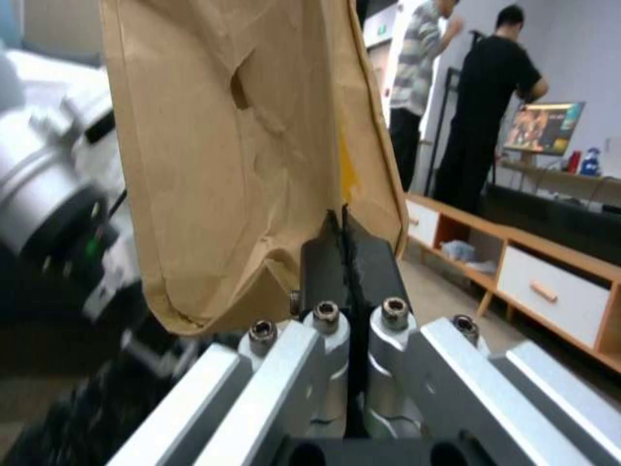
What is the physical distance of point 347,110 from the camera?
0.567 feet

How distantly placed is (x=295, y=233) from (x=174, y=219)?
0.062 m

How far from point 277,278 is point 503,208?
7.048 ft

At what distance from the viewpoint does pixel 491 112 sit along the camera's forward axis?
242.2cm

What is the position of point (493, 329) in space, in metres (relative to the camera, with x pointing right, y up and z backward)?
(0.917, -0.362, -1.587)

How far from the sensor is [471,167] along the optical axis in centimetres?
251.1

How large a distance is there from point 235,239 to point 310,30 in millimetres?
89

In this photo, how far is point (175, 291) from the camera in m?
0.158

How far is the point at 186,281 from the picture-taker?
16.1 centimetres

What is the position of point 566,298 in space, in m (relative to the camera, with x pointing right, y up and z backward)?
(1.064, -0.201, -1.308)

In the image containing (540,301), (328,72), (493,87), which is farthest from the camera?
(493,87)

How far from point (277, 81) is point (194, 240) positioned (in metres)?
0.077

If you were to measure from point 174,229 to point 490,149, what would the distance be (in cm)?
280.2

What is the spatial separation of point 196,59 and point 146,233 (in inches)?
2.92

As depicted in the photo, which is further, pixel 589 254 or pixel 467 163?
pixel 467 163

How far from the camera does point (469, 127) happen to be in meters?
2.485

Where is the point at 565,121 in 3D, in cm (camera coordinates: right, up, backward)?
(206.0, 68.6, -255.4)

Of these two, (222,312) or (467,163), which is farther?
(467,163)

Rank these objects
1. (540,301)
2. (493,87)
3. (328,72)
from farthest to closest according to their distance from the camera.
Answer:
(493,87) → (540,301) → (328,72)

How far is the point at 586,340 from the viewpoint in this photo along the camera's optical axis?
1.228 m

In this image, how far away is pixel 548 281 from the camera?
138.6 cm

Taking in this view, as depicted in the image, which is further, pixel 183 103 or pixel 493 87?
pixel 493 87

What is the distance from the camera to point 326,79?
150 mm
